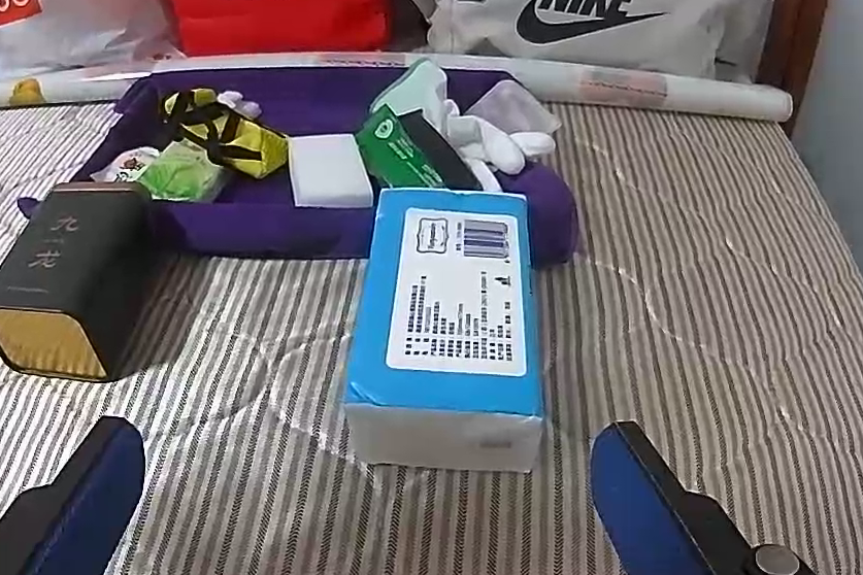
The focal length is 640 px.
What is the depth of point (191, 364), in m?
0.37
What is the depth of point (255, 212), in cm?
40.9
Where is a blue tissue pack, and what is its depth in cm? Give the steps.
Position in the image: (444, 328)
Edges: (352, 330), (538, 330)
Size in pixels = 538 - 352 = 186 px
Actual size ≈ 9.0 cm
Depth = focal length × actual size / size in pixels = 640 × 9.0 / 186 = 31.0 cm
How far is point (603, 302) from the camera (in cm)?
38.8
